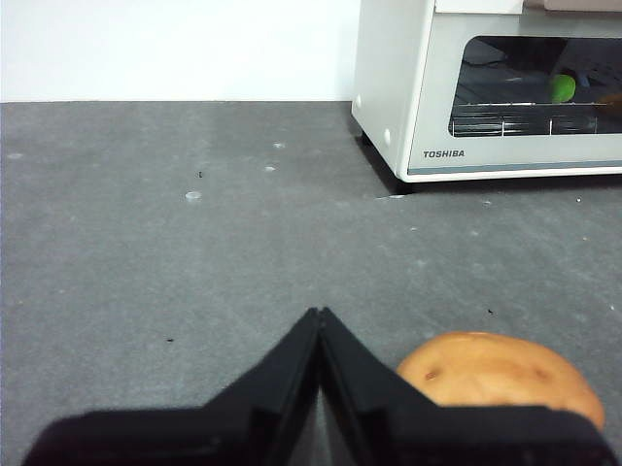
the round orange-brown potato at (461, 368) vertical alignment error from the gripper's centerline, hand camera = 5.3 centimeters down
TCP lateral offset to the round orange-brown potato at (461, 368) = 6.2 centimeters to the right
jaw tips to the round orange-brown potato at (461, 368) forward along the tool axis = 5.7 centimeters
